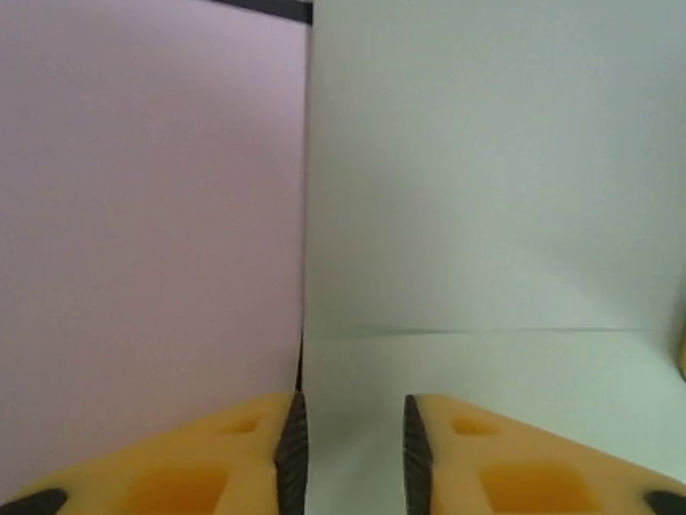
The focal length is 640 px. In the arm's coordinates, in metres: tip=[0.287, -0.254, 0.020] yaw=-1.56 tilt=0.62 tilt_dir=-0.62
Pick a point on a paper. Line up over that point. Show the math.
Paper: pixel (558, 125)
Spot straight below the gripper: (323, 398)
Gap right in the picture ≈ 0.049 m
Gap up in the picture ≈ 0.047 m
Picture right, in the arm's axes = (cos(yaw), sin(yaw)) = (cos(-1.56), sin(-1.56)) = (0.011, -1.000)
Picture up, in the arm's axes = (-sin(yaw), cos(yaw)) = (1.000, 0.011)
Move = gap right × picture right + gap up × picture up = 0.049 × (0.011, -1.000) + 0.047 × (1.000, 0.011) = (0.048, -0.048) m
Goal = tip + move = (0.287, -0.254) + (0.048, -0.048) = (0.335, -0.302) m
Distance to move = √(0.048² + (-0.048)²) = 0.068 m
Lined up already (within 0.02 m)? 0.068 ≥ 0.02, so no
